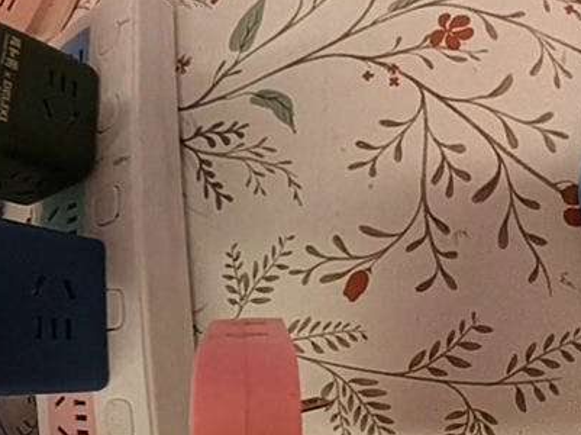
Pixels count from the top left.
What's the distance from my viewpoint to the spot at (x=68, y=280), in cm? No need to be exact.
In this image, the depth of the spot at (x=68, y=280) is roughly 16 centimeters.
Please verify whether the lens is less than 30 centimeters from the spot at (x=203, y=128).
Yes
how far is it the spot at (x=409, y=335) to the spot at (x=68, y=280)
Report lengths in cm. No need to be exact.
The segment joining the spot at (x=409, y=335) and the spot at (x=68, y=280) has a length of 12 centimeters.
